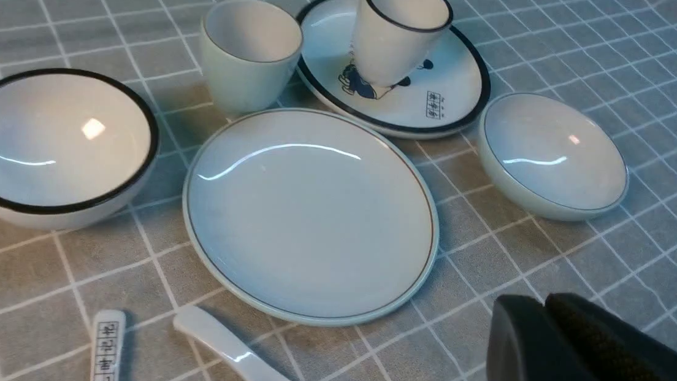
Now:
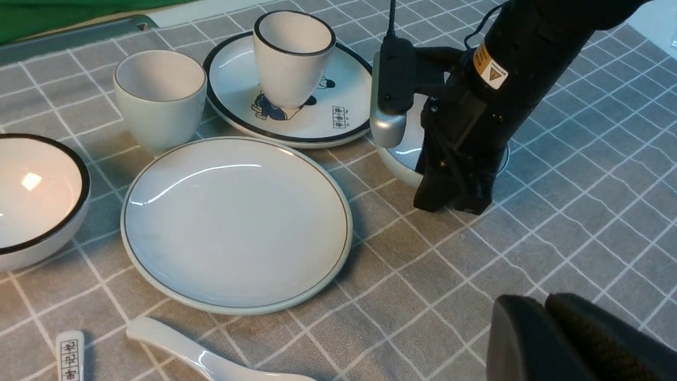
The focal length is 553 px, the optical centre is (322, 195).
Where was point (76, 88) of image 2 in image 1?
[151, 24]
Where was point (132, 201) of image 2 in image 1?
[199, 172]
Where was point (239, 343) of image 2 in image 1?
[296, 355]
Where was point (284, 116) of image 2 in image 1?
[373, 95]
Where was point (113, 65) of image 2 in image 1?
[197, 7]
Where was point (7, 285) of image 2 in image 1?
[47, 243]
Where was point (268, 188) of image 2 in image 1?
[348, 177]
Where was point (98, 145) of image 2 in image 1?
[168, 95]
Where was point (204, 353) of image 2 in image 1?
[256, 361]
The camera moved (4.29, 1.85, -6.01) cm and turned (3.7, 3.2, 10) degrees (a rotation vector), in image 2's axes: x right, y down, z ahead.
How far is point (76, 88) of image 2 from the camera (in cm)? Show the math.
Match in image 1: (151, 24)
Lens distortion: small
Corrected for the turn = (151, 24) rotated by (-3.7, -3.2, -10) degrees = (95, 94)
Parallax in x = 95 - 76 = 19 px
Pixels from centre = 95 - 322 = -227 px
Depth = (focal length * move right - pixels from centre * move ahead) / parallax = (553 * 4.29 - (-227) * (-6.01)) / 19 = (2372.37 - 1364.27) / 19 = 1008.1 / 19 = 53.1 cm
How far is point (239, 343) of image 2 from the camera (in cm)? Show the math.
Match in image 1: (296, 355)
Lens distortion: small
Corrected for the turn = (296, 355) rotated by (-3.7, -3.2, -10) degrees = (296, 400)
Parallax in x = 296 - 239 = 57 px
Pixels from centre = 296 - 322 = -26 px
Depth = (focal length * move right - pixels from centre * move ahead) / parallax = (553 * 4.29 - (-26) * (-6.01)) / 57 = (2372.37 - 156.26) / 57 = 2216.11 / 57 = 38.9 cm
